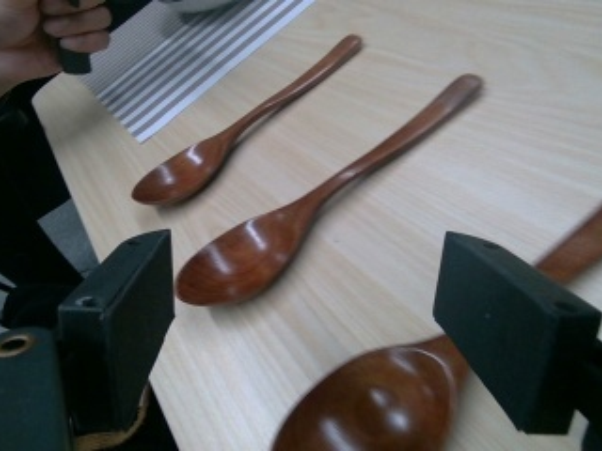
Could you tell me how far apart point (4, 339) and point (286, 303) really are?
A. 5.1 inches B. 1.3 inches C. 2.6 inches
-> A. 5.1 inches
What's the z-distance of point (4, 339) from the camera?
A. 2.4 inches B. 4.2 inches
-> A. 2.4 inches
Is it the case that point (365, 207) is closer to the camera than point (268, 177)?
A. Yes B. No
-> A. Yes
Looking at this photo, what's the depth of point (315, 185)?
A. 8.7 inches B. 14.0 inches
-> A. 8.7 inches
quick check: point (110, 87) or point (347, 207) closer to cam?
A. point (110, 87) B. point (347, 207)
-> B. point (347, 207)
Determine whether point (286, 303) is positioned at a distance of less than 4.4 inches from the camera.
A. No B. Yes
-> A. No
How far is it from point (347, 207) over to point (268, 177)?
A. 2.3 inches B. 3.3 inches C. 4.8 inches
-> A. 2.3 inches
